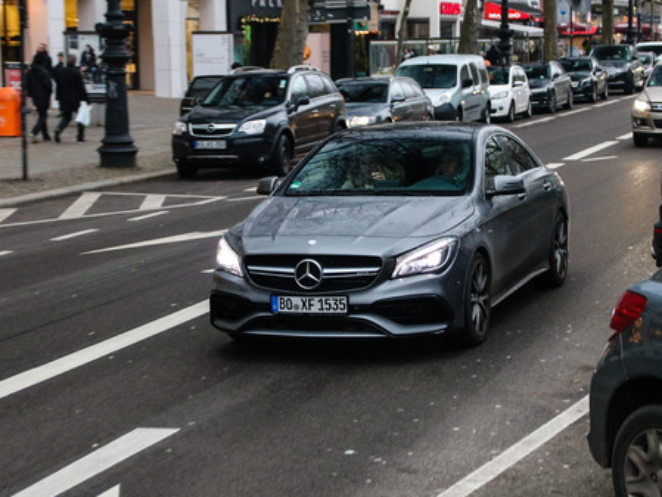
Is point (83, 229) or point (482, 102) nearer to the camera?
point (83, 229)

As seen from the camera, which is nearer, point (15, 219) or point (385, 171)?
point (385, 171)

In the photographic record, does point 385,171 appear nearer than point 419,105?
Yes

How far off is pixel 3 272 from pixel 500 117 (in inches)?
966

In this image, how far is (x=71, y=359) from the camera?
28.2 feet

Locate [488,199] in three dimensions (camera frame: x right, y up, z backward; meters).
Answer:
(1.10, 0.34, -9.12)

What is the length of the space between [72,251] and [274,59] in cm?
1657

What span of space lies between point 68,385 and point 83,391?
20cm

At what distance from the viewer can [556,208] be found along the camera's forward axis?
35.1 ft

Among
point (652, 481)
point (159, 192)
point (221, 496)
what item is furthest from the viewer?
point (159, 192)

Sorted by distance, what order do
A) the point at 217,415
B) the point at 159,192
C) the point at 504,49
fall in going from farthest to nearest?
the point at 504,49, the point at 159,192, the point at 217,415

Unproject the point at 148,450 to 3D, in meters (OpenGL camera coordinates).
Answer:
(-0.90, -1.00, -6.52)

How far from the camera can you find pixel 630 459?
5.01m

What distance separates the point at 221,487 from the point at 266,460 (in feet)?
1.35

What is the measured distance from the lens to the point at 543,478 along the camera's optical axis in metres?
5.91

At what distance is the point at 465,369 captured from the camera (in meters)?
8.00

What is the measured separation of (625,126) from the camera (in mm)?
32558

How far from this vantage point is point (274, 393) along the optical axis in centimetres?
755

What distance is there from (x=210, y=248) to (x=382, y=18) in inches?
2021

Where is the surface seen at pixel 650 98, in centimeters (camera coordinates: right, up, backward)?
(643, 302, -2619)

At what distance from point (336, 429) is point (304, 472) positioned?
71cm

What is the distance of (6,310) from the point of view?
10.3 metres

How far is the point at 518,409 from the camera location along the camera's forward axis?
7.08 m
